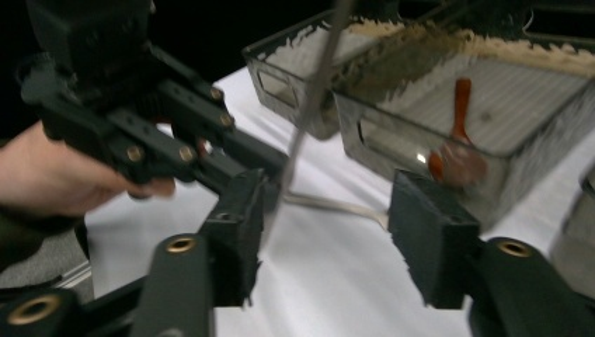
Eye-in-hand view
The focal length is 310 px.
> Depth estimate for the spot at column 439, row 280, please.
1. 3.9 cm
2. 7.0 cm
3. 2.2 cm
2.
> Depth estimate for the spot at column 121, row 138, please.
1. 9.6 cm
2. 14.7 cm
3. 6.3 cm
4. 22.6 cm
2.
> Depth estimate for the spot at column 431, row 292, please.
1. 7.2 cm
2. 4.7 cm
1.
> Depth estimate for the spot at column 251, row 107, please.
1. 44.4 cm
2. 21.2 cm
1.
